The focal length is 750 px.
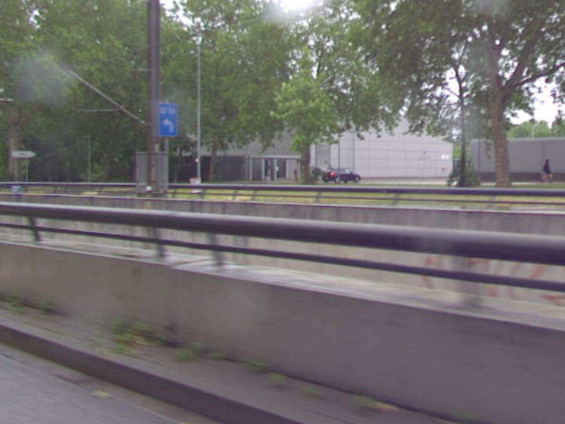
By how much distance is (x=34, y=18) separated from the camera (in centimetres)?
6281

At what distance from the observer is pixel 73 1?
65.7 meters

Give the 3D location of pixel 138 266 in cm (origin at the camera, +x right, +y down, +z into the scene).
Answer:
(-398, 149, 2282)

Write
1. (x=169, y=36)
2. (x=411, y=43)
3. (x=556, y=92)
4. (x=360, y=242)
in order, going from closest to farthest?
(x=360, y=242) < (x=411, y=43) < (x=556, y=92) < (x=169, y=36)

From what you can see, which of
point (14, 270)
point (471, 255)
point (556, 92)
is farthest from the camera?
point (556, 92)

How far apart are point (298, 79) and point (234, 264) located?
32.9 meters

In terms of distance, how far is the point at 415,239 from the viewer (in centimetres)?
1439

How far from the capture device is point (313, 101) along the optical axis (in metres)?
49.5

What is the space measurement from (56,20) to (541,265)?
5808 cm

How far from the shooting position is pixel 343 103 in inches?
2320

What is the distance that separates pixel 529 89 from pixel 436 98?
22.3 feet

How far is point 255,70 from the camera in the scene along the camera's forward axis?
6037 cm

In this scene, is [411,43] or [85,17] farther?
[85,17]

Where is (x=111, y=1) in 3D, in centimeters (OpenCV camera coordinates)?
(-1379, -1694, 6485)

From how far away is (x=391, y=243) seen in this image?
14.9 meters

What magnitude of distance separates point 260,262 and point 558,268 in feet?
27.1

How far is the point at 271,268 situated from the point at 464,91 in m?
29.1

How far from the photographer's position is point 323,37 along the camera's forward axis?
5482 centimetres

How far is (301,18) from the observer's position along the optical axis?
57.8 metres

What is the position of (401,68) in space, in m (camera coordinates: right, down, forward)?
(6.23, -7.31, 38.49)

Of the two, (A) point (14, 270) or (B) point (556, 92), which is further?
(B) point (556, 92)

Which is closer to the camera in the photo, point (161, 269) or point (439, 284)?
point (439, 284)

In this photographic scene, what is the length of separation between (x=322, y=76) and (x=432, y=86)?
11428 millimetres
